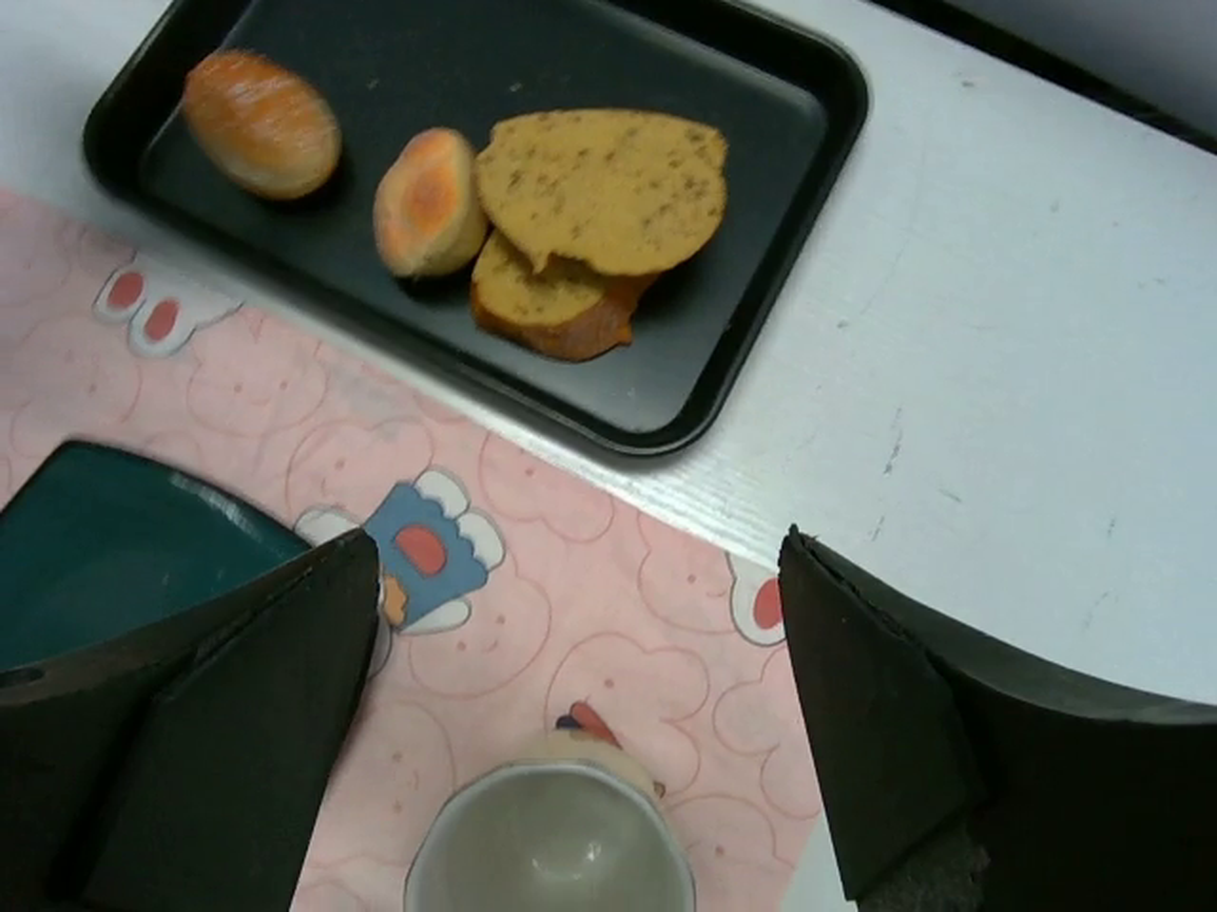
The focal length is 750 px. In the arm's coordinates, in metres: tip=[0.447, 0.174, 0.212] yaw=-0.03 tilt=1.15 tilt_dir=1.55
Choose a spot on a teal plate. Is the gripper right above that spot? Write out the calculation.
Teal plate: pixel (116, 540)
Going straight down, the gripper lands at: (595, 613)
Offset right in the image ≈ -0.211 m
Offset up in the image ≈ 0.027 m
Image right, in the arm's axes = (cos(yaw), sin(yaw)) = (cos(-0.03), sin(-0.03)) = (1.000, -0.030)
Image up, in the arm's axes = (-sin(yaw), cos(yaw)) = (0.030, 1.000)
Move = offset right * image right + offset up * image up = -0.211 * (1.000, -0.030) + 0.027 * (0.030, 1.000) = (-0.210, 0.033) m
New position = tip + move = (0.447, 0.174) + (-0.210, 0.033) = (0.237, 0.207) m
Distance to move = sqrt((-0.210)^2 + 0.033^2) = 0.213 m
Lined up (within 0.02 m)? 0.213 >= 0.02, so no
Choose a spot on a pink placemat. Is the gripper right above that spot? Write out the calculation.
Pink placemat: pixel (542, 603)
Going straight down, the gripper lands at: (595, 613)
Offset right in the image ≈ -0.024 m
Offset up in the image ≈ 0.003 m
Image right, in the arm's axes = (cos(yaw), sin(yaw)) = (cos(-0.03), sin(-0.03)) = (1.000, -0.030)
Image up, in the arm's axes = (-sin(yaw), cos(yaw)) = (0.030, 1.000)
Move = offset right * image right + offset up * image up = -0.024 * (1.000, -0.030) + 0.003 * (0.030, 1.000) = (-0.024, 0.004) m
New position = tip + move = (0.447, 0.174) + (-0.024, 0.004) = (0.423, 0.178) m
Distance to move = sqrt((-0.024)^2 + 0.004^2) = 0.024 m
Lined up (within 0.02 m)? 0.024 >= 0.02, so no
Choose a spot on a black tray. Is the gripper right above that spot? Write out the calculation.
Black tray: pixel (404, 67)
Going straight down, the gripper lands at: (595, 613)
Offset right in the image ≈ -0.107 m
Offset up in the image ≈ 0.283 m
Image right, in the arm's axes = (cos(yaw), sin(yaw)) = (cos(-0.03), sin(-0.03)) = (1.000, -0.030)
Image up, in the arm's axes = (-sin(yaw), cos(yaw)) = (0.030, 1.000)
Move = offset right * image right + offset up * image up = -0.107 * (1.000, -0.030) + 0.283 * (0.030, 1.000) = (-0.099, 0.286) m
New position = tip + move = (0.447, 0.174) + (-0.099, 0.286) = (0.348, 0.460) m
Distance to move = sqrt((-0.099)^2 + 0.286^2) = 0.303 m
Lined up (within 0.02 m)? 0.303 >= 0.02, so no
